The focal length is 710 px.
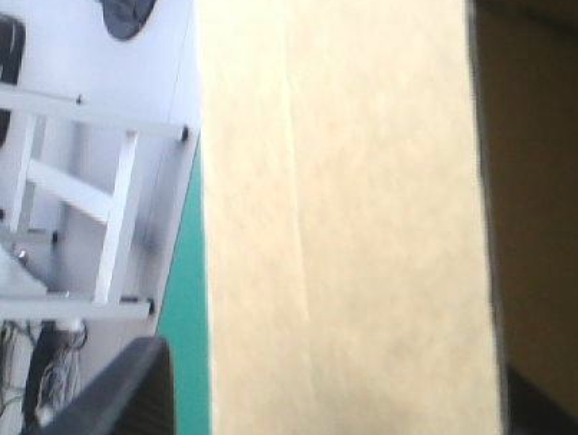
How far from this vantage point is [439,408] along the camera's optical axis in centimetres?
8.4

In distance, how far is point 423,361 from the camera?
8.6 cm

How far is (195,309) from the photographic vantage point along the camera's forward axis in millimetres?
521

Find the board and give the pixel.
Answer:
(342, 246)

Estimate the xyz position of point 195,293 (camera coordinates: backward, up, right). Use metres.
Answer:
(-0.523, -0.056, -0.068)

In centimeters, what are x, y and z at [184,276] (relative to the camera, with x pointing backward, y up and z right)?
(-53.7, -4.4, -7.9)

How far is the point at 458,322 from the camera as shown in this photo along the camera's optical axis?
82 mm

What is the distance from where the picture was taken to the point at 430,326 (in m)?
0.085

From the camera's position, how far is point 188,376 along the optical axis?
52.0 cm

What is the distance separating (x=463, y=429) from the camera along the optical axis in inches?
3.21

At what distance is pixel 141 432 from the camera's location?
0.101 metres
